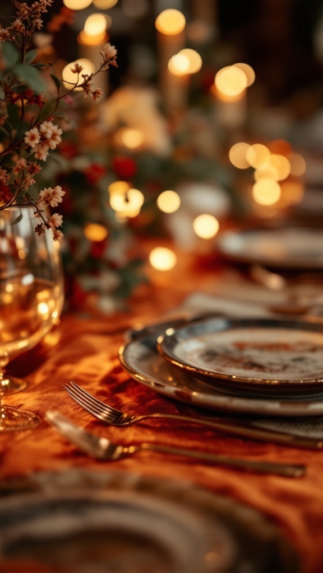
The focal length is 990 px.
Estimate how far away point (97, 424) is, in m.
0.76
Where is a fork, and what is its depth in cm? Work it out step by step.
Location: (123, 451)
Opposite edges: (45, 417), (302, 474)
Apparent size = sqrt((302 - 45)^2 + (474 - 417)^2) = 263 px
Physical size: about 18.7 cm
Distance from the camera = focal length * physical size / apparent size = 990 * 18.7 / 263 = 70.4 cm
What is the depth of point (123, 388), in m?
0.85
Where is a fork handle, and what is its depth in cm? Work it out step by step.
Location: (231, 461)
Opposite edges: (139, 445), (303, 473)
Apparent size = sqrt((303 - 139)^2 + (473 - 445)^2) = 166 px
Physical size: about 11.6 cm
Distance from the camera = focal length * physical size / apparent size = 990 * 11.6 / 166 = 69.2 cm
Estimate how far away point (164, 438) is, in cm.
74.2
